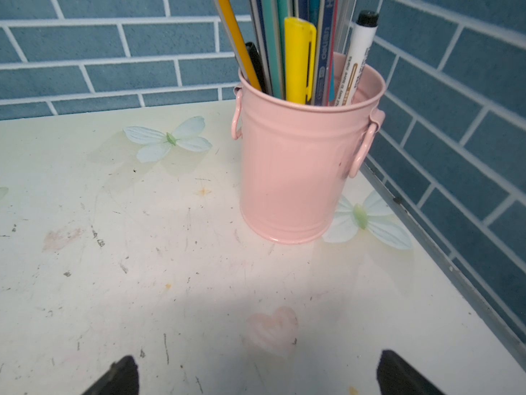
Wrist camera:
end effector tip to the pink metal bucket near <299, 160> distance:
113 mm
